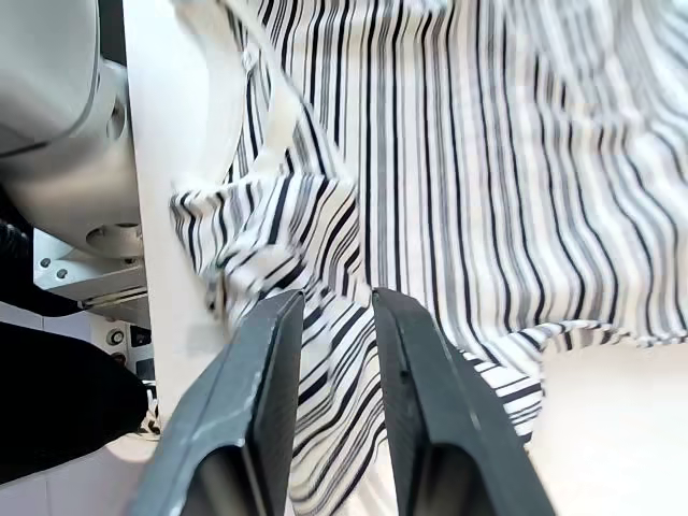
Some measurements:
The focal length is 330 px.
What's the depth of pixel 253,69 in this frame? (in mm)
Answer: Roughly 212 mm.
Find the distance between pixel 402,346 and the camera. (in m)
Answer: Roughly 0.067 m.
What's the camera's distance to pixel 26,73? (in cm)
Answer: Roughly 13.8 cm.
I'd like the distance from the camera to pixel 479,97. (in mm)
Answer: Roughly 211 mm.
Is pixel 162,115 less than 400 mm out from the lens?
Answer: Yes.
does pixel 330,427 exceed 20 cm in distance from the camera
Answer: No.
